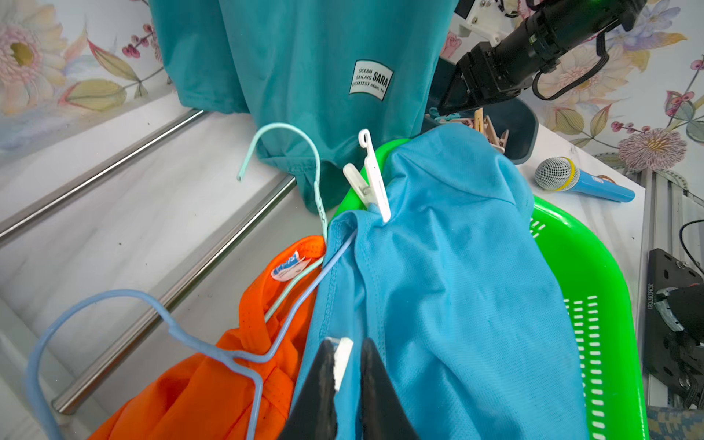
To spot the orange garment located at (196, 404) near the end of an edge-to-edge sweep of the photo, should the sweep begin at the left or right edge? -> right
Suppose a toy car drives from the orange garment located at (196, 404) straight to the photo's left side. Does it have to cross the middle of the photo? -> no
